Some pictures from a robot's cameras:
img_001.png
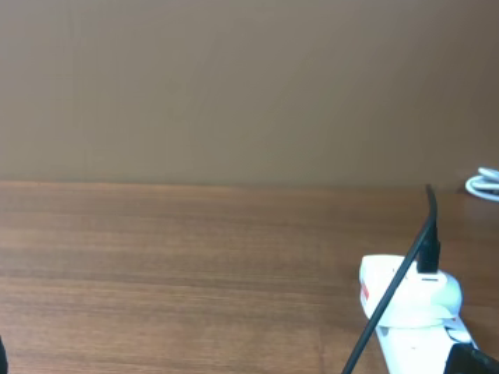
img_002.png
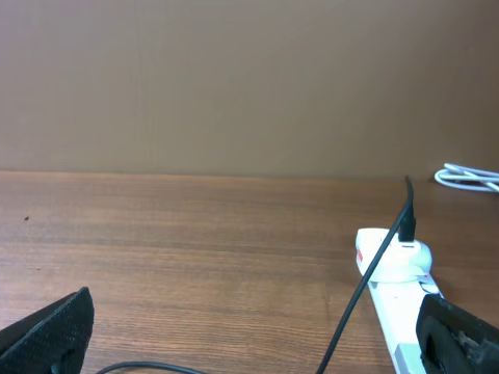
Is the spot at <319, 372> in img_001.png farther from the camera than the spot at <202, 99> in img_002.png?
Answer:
no
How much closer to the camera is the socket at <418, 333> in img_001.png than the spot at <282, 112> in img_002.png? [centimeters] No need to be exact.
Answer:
25 centimetres
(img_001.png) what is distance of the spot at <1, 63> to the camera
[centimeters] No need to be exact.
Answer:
57 centimetres
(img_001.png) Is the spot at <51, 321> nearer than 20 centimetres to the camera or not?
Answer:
no
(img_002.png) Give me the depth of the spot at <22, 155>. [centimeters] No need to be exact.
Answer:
65 centimetres
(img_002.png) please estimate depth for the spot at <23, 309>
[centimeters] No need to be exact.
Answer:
34 centimetres
